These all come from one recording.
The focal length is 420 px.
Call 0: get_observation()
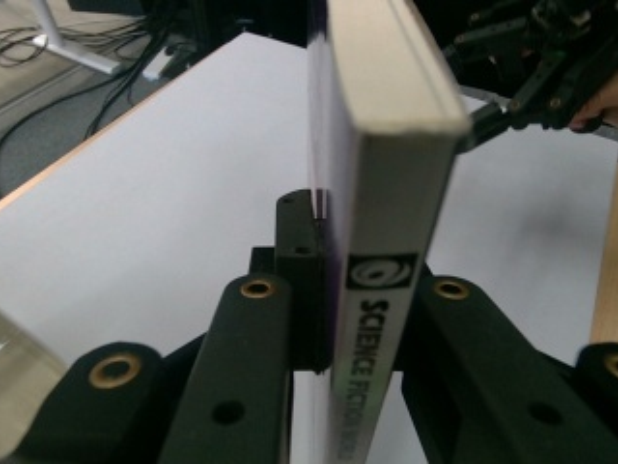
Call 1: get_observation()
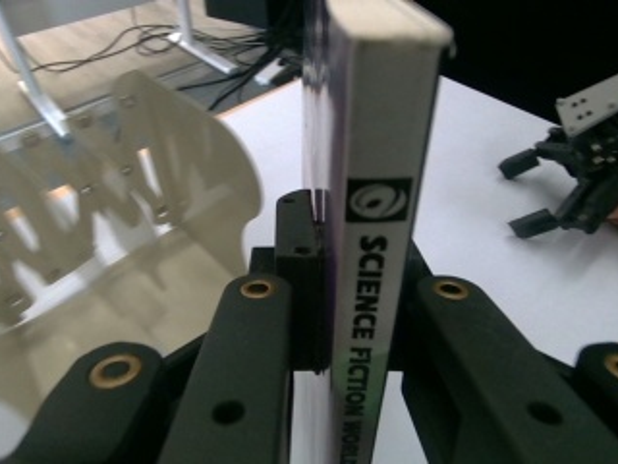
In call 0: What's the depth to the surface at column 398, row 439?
That's 0.272 m.

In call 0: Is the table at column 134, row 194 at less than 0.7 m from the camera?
Yep.

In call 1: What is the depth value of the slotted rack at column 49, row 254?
About 0.333 m.

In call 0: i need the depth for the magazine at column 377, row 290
About 0.056 m from the camera.

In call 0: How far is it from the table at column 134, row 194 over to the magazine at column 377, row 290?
I'd say 0.399 m.

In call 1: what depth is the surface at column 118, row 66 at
Approximately 1.997 m.

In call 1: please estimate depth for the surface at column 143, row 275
It's 0.381 m away.

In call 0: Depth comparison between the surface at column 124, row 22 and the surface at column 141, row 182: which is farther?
The surface at column 124, row 22, I'd say.

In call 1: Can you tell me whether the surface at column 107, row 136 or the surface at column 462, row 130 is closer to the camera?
The surface at column 107, row 136 is nearer the lens.

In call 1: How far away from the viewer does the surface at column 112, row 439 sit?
Estimated at 0.048 m.

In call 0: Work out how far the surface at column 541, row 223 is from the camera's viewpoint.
The depth is 0.390 m.

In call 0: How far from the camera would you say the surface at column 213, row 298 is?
Around 0.336 m.

